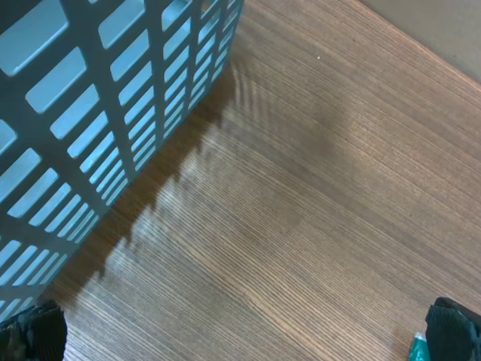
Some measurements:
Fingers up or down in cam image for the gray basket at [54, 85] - Up.
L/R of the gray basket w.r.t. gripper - Left.
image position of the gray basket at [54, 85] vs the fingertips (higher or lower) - Higher.
